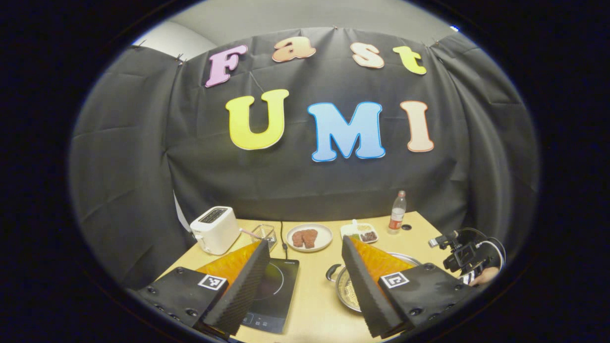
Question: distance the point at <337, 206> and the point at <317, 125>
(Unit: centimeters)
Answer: About 47.2 centimeters

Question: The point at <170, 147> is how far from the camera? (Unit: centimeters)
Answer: About 75.4 centimeters

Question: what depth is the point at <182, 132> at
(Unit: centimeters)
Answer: About 73.7 centimeters

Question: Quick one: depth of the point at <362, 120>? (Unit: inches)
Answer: About 26.5 inches

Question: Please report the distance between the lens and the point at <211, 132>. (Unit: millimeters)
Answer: About 728 millimeters

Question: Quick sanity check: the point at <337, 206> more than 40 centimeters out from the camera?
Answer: Yes

